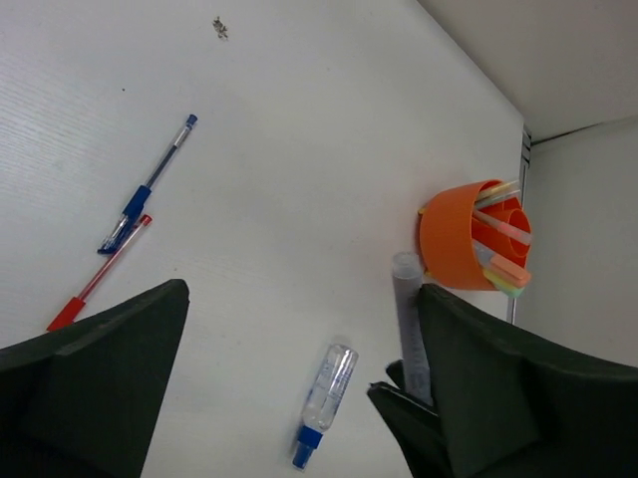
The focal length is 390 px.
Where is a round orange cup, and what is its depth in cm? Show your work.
Pixel: (446, 248)
Edges: (455, 287), (460, 186)
Size in the image = √((460 - 455)² + (287 - 186)²) = 101 px
Physical size ≈ 13.6 cm
Depth = focal length · physical size / size in the image = 390 · 13.6 / 101 = 52.5 cm
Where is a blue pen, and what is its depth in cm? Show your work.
Pixel: (130, 216)
Edges: (106, 254), (194, 115)
Size in the image = √((194 - 106)² + (254 - 115)²) = 165 px
Physical size ≈ 14.6 cm
Depth = focal length · physical size / size in the image = 390 · 14.6 / 165 = 34.5 cm
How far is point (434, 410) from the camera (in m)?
0.171
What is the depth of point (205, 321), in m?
0.354
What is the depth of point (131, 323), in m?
0.106
